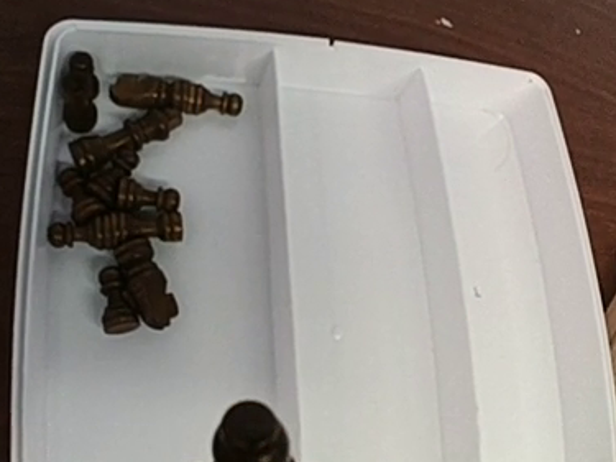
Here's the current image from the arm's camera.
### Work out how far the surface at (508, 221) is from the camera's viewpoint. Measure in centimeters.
30.3 cm.

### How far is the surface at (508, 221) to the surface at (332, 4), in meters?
0.168 m.

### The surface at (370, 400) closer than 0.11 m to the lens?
No.

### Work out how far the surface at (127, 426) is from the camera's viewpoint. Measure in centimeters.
21.1 cm.

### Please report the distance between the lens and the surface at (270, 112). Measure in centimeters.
25.9 cm.

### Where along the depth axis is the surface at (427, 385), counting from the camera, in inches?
10.1 in.

